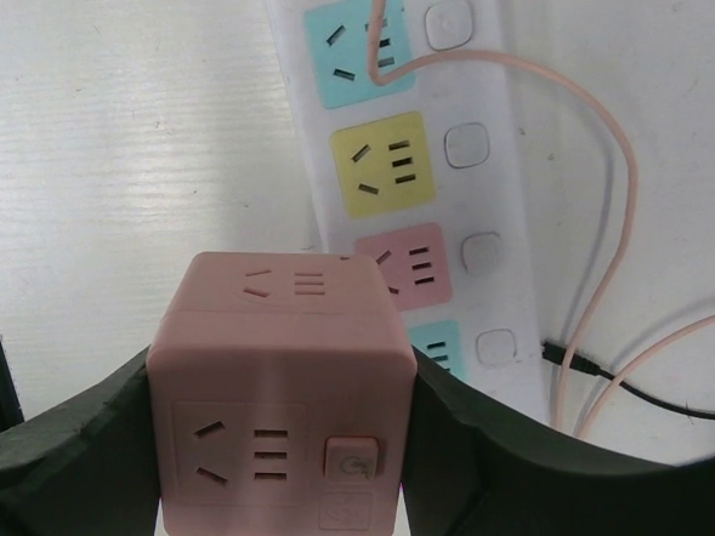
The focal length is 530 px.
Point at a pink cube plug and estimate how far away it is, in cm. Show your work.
Pixel: (277, 408)
Edges: (151, 395), (412, 401)
Span in the image = √((412 - 151)² + (401 - 395)²) = 261 px
True span ≈ 5.6 cm
Depth = focal length · true span / span in the image = 530 · 5.6 / 261 = 11.4 cm
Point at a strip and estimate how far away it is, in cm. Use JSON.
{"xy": [489, 177], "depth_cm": 22.0}
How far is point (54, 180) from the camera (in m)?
0.241
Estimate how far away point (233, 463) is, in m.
0.118
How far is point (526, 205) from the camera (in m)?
0.223
